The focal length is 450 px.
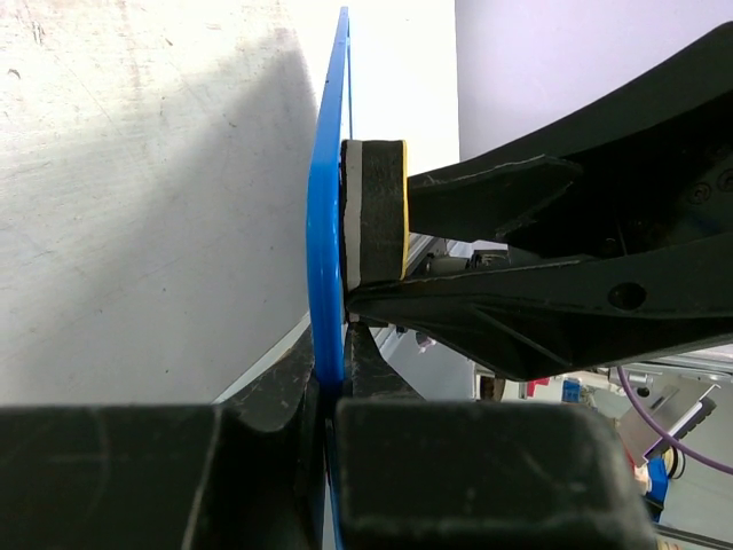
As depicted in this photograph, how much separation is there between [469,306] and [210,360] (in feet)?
0.619

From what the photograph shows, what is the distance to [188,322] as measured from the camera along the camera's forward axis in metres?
0.256

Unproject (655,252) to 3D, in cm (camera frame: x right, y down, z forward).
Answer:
(7.7, -0.7, 11.5)

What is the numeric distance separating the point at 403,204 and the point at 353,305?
0.125 ft

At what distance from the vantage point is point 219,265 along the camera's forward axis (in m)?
0.274

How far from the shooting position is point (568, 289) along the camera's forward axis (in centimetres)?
12.2

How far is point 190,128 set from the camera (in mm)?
245

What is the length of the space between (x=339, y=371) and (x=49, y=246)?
15.6 cm

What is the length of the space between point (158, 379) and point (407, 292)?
0.168 m

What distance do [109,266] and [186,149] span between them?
0.252ft

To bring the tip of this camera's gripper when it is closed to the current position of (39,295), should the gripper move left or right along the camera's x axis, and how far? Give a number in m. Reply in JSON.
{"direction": "left", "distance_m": 0.125}

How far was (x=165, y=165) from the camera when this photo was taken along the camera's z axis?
0.765 feet

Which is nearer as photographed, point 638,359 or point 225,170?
point 638,359

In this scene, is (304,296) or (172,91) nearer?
(172,91)

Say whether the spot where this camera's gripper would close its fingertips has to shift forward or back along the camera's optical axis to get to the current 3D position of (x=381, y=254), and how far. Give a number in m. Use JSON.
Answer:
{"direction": "back", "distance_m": 0.033}

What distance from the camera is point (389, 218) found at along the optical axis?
0.378 feet

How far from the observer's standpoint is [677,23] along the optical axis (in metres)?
0.619

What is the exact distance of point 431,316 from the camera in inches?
5.71

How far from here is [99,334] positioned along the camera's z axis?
20.7 cm

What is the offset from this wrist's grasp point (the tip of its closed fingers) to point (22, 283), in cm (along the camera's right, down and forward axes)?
(-12.8, -1.5, 2.7)

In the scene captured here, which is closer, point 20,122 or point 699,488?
point 20,122

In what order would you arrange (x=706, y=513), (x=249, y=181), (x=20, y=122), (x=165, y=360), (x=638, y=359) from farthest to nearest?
(x=706, y=513)
(x=249, y=181)
(x=165, y=360)
(x=20, y=122)
(x=638, y=359)

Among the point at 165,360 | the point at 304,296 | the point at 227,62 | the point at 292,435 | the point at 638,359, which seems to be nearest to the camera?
the point at 292,435

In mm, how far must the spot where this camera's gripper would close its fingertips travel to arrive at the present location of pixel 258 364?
185

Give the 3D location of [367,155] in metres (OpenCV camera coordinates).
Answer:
(0.002, -0.033, 0.121)

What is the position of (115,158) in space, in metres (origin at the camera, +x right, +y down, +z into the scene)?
(-0.113, -0.056, 0.207)

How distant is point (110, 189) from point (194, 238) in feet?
0.183
